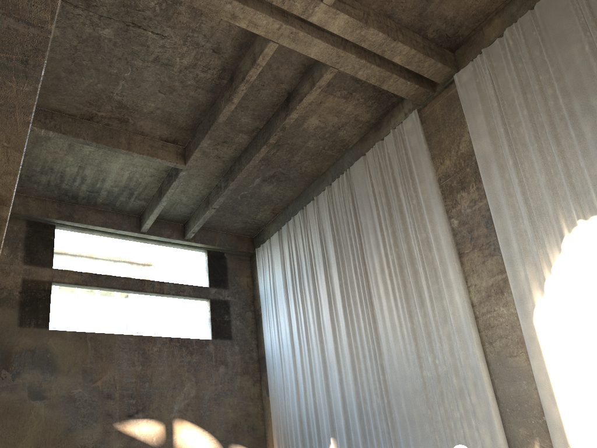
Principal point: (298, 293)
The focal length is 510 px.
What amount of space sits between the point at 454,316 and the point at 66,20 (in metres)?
9.13

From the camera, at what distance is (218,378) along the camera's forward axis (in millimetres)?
15768

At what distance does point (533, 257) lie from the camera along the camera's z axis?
892 cm

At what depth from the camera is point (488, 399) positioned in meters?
9.29

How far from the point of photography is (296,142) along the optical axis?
43.9 ft

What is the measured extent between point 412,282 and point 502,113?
12.3 feet

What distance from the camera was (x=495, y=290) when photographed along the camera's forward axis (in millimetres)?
9594

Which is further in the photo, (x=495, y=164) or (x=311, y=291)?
(x=311, y=291)

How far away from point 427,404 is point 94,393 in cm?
868

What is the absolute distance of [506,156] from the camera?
31.1 ft

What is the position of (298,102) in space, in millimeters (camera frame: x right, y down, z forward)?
(6, -4202, 11315)

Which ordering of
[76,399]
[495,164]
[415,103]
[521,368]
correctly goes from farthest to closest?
[76,399] → [415,103] → [495,164] → [521,368]

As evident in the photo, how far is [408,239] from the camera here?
11.4m

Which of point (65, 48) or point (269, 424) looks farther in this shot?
point (269, 424)

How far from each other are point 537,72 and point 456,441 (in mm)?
6956

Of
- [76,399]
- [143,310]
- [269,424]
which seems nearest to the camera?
[76,399]

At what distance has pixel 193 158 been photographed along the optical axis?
12.7m

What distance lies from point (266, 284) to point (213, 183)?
12.2 feet

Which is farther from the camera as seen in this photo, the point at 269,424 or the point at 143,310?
the point at 143,310

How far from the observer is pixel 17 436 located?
12334 millimetres

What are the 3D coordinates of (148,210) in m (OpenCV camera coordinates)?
(-4.45, -2.46, 15.20)

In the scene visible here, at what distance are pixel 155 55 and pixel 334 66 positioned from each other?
359 cm

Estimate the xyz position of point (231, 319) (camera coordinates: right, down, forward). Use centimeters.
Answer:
(-220, 87, 1677)
